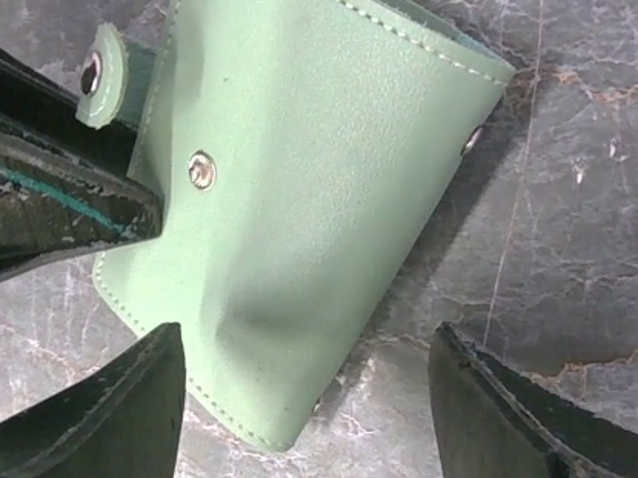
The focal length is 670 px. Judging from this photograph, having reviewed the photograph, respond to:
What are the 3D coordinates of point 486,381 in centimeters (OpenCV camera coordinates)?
(2.7, 2.3, 10.5)

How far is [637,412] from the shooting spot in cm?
13.4

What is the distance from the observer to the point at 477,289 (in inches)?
5.79

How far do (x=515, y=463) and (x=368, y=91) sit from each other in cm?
7.4

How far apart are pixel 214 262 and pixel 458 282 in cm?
5.7

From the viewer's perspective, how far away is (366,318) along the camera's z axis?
0.153m

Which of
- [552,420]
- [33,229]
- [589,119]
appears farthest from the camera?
[33,229]

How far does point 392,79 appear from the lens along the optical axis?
12.7 cm

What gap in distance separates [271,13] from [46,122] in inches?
2.60

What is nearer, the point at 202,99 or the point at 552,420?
the point at 552,420

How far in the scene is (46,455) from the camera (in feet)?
0.248

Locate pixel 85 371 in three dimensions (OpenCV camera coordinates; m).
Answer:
(-0.077, 0.043, 0.215)

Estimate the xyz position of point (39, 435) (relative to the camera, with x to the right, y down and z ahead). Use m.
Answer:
(-0.036, 0.025, 0.083)

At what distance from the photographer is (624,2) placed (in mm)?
126

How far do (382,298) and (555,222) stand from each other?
0.043m

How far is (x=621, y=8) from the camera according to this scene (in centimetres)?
12.7

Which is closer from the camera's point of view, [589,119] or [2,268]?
[589,119]

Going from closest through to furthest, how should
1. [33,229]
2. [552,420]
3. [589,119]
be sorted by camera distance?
[552,420] → [589,119] → [33,229]

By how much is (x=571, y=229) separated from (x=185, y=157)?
87mm

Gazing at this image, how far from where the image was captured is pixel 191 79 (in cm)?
15.1

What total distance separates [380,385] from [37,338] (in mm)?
128

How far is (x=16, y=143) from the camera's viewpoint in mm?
140
